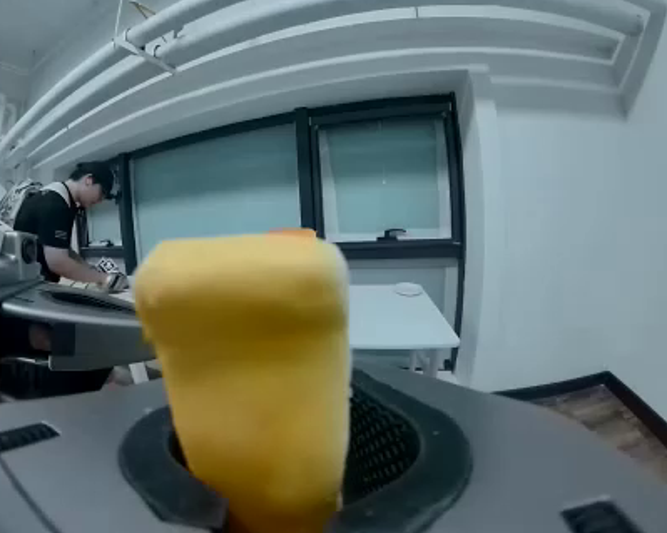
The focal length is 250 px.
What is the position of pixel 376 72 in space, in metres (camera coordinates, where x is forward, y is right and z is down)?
(1.006, 0.234, -0.910)

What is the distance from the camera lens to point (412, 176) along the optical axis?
1.41 metres

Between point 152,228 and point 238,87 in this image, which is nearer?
point 238,87

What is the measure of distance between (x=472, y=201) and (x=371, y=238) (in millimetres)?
599

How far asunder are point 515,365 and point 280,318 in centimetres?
165.7

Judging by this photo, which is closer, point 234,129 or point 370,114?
point 370,114

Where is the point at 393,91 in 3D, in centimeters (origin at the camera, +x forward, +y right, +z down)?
(118.6, 35.4, -94.1)

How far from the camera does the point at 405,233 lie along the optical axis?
1.49 m

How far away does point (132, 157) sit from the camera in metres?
1.65

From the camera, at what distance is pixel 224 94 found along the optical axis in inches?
44.72

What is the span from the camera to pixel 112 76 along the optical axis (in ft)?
2.77

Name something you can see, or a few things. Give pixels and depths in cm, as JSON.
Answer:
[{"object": "bread", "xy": [246, 368], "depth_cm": 4.9}]

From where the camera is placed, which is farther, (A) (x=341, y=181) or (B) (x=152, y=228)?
(B) (x=152, y=228)

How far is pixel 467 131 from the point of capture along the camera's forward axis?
112.7 cm

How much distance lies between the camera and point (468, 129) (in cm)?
110.8

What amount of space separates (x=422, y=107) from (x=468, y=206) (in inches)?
23.70

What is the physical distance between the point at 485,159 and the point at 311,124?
0.96 meters

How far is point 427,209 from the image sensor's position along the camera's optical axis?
1443mm
